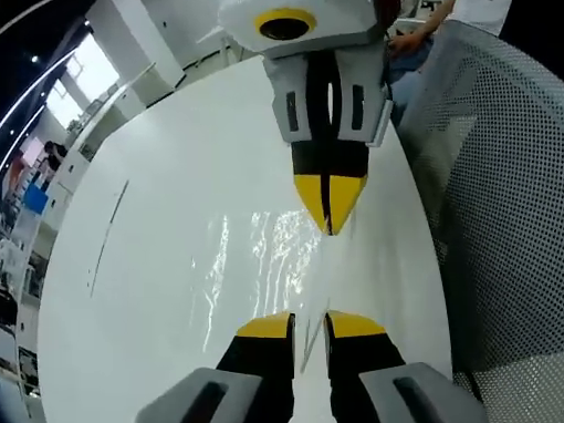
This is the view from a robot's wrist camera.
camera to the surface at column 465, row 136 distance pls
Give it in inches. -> 6.4 in
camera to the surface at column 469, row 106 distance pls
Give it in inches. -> 5.8 in
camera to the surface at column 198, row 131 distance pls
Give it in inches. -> 18.5 in
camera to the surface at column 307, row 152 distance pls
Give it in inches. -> 6.1 in
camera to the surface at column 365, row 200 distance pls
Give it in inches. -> 9.4 in
